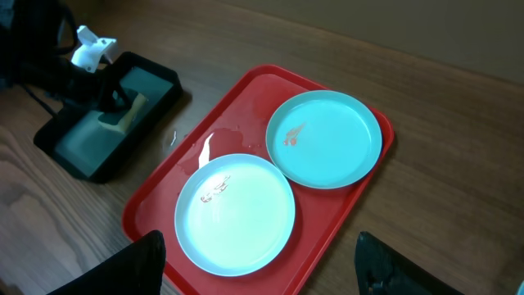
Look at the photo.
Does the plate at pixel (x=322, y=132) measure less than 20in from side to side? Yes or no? yes
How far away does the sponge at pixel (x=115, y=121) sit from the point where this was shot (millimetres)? Approximately 506mm.
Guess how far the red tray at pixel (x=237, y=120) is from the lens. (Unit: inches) Around 19.6in.
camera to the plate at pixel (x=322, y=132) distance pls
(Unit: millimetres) Depth: 455mm.
